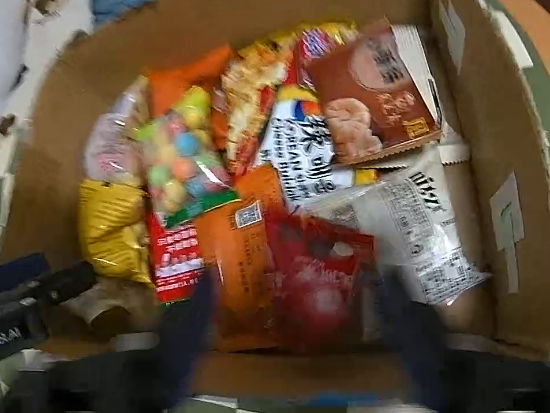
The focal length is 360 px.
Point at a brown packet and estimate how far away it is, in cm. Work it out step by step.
Pixel: (375, 112)
Edge pixels: (325, 118), (411, 77)
Size in pixels = √((411 - 325)² + (118 - 77)²) = 95 px
Actual size ≈ 5.8 cm
Distance from the camera = focal length × actual size / size in pixels = 360 × 5.8 / 95 = 22.0 cm
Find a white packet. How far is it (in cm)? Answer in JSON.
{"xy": [408, 214], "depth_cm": 18.3}
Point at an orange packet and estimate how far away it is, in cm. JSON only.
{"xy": [231, 232], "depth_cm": 22.4}
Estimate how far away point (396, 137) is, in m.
0.193
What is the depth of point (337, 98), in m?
0.216
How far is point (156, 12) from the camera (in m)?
0.241
